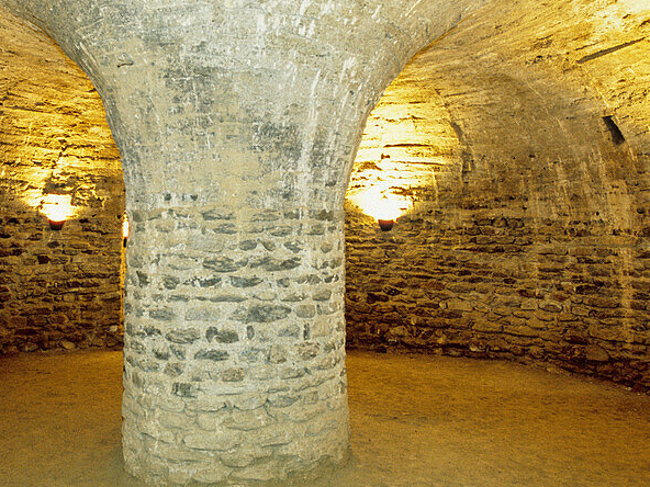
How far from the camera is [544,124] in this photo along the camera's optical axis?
5948mm

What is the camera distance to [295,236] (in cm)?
357

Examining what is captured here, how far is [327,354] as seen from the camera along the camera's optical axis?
3.75 metres

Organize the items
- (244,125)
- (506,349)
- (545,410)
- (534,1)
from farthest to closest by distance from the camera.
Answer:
(506,349)
(545,410)
(534,1)
(244,125)

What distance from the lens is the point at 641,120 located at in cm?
532

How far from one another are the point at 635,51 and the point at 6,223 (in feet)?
20.8

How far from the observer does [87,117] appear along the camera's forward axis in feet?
20.8

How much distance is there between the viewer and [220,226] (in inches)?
133

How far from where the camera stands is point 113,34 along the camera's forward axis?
3235mm

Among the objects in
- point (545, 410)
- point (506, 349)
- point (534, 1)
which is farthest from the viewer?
point (506, 349)

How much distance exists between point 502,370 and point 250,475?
3.90m

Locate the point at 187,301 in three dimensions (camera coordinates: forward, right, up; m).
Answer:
(3.40, -0.78, -0.32)

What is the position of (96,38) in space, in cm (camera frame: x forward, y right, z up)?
(329, -131, 118)

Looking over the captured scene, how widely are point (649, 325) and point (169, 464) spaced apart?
4.46m

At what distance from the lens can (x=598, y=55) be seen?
188 inches

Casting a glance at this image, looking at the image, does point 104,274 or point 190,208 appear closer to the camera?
point 190,208

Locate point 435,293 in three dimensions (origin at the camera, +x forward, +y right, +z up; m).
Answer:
(7.41, 1.21, -0.55)

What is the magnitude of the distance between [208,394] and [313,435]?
0.69 meters

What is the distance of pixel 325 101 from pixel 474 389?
351 cm

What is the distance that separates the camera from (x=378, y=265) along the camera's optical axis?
7.60m

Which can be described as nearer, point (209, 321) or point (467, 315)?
point (209, 321)

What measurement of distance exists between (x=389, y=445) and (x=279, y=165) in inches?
84.5

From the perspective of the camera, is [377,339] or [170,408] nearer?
[170,408]
